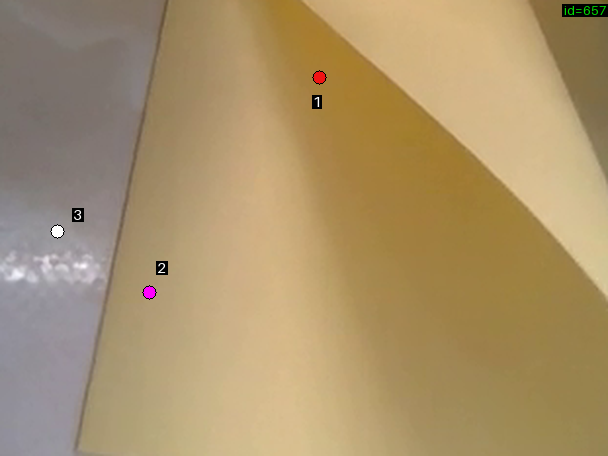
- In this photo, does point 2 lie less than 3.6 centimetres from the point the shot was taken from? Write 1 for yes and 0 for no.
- 0
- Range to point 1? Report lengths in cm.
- I'd say 9.0 centimetres.
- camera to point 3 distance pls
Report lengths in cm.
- It's 7.4 centimetres away.
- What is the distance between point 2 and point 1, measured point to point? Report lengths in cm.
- Somewhere around 3.2 centimetres.
